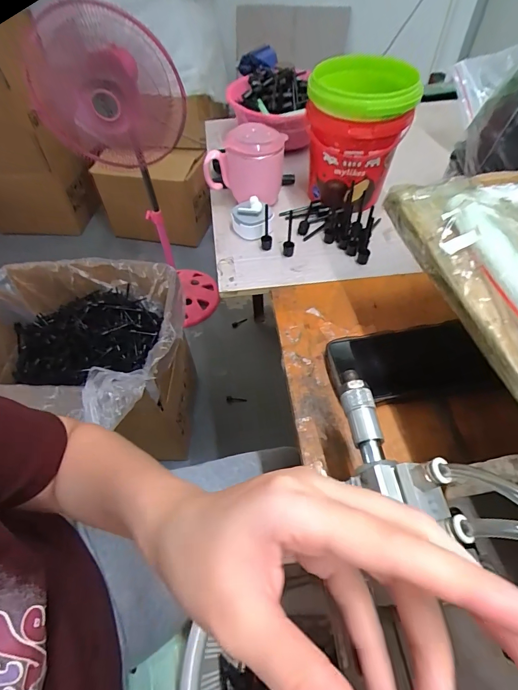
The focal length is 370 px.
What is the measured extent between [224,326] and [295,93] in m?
0.854

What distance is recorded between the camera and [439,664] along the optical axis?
0.400ft

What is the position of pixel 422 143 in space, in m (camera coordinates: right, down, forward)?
(0.322, -0.398, 0.742)

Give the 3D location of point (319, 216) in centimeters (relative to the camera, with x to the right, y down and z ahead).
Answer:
(8.6, -18.4, 53.1)

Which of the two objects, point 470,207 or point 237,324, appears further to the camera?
point 237,324

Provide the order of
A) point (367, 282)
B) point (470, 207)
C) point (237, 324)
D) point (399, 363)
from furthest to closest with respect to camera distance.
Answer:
point (237, 324) > point (367, 282) > point (399, 363) > point (470, 207)

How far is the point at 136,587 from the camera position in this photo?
37.7cm

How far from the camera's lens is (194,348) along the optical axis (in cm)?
131.0

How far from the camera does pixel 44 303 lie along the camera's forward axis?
1.014 metres

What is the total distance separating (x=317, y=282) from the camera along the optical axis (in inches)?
18.21

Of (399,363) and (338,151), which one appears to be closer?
(399,363)

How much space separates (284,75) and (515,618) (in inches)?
28.47

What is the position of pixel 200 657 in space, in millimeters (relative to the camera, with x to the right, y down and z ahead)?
(-65, 343, 391)

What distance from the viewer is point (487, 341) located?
24.0 centimetres

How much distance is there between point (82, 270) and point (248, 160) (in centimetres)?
60.3

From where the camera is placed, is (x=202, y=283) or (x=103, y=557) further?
(x=202, y=283)

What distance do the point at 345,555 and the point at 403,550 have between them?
19 mm

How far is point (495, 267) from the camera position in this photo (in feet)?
0.841

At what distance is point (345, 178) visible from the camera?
502mm

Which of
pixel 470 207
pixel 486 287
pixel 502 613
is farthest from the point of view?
pixel 470 207

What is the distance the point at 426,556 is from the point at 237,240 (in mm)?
468

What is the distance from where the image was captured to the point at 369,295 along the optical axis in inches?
17.14

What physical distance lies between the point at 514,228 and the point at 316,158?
0.974ft
